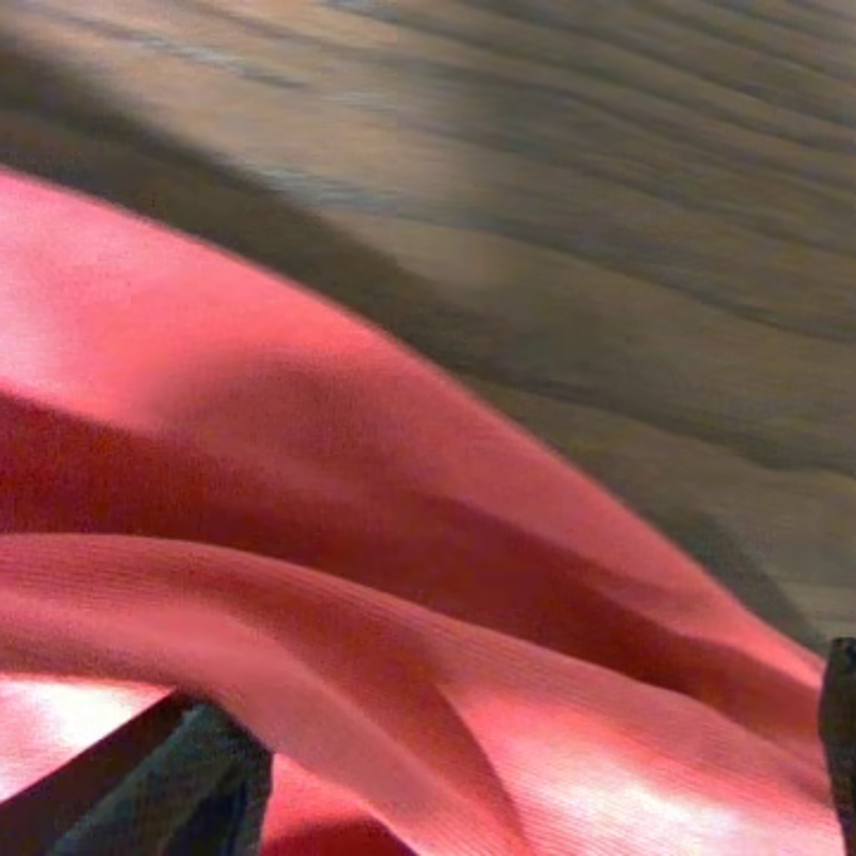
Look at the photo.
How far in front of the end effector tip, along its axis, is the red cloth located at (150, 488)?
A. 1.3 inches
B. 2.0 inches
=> A. 1.3 inches
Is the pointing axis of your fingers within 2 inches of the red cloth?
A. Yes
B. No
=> B. No
